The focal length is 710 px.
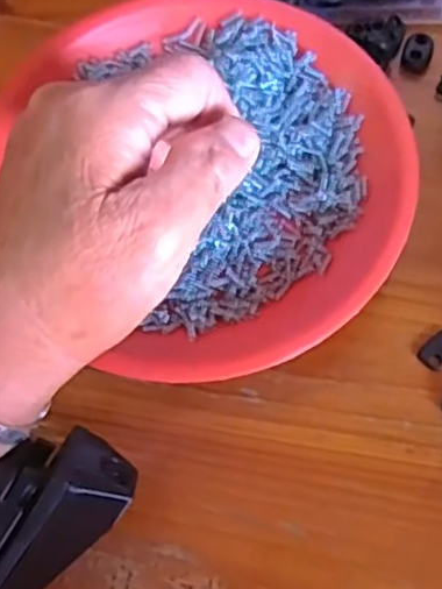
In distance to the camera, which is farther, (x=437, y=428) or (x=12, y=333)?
(x=437, y=428)

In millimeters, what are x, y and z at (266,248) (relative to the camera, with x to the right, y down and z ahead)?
(21, -21, 322)

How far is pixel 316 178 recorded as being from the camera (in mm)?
334

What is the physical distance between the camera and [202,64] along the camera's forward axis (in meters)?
0.23

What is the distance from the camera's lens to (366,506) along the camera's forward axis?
0.932 feet

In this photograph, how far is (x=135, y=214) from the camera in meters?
0.20

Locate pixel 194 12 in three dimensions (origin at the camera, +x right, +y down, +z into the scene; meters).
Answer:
(-0.013, -0.138, 0.356)

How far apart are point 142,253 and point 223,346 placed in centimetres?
9.9

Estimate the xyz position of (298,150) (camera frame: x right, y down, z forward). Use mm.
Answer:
(37, -68, 337)

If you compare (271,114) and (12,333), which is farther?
(271,114)

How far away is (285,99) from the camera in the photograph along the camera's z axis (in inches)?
13.57

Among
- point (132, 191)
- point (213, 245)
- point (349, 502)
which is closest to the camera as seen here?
point (132, 191)

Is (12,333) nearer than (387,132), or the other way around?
(12,333)

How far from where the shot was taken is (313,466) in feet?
0.96

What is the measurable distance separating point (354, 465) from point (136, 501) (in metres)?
0.09

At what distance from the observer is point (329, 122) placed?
33.8 cm

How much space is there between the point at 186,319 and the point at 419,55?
183mm

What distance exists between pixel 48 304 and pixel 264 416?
0.13 metres

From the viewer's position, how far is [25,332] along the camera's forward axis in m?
0.21

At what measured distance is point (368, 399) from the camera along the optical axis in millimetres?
298

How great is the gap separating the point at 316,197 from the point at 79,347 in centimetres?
15.5

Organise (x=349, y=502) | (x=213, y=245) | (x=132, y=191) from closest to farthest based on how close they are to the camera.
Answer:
(x=132, y=191)
(x=349, y=502)
(x=213, y=245)

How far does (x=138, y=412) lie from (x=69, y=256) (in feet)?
0.37
